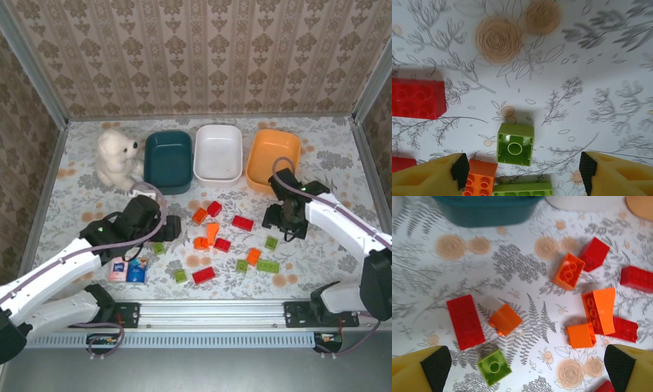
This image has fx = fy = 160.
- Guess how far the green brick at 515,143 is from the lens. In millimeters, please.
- 148 millimeters.
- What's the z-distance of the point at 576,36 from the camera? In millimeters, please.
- Estimated at 132 millimeters.
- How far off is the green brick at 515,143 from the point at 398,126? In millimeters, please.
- 128 millimeters or so.
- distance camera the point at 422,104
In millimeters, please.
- I'd say 139 millimeters.
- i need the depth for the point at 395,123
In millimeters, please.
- 171 millimeters, roughly.
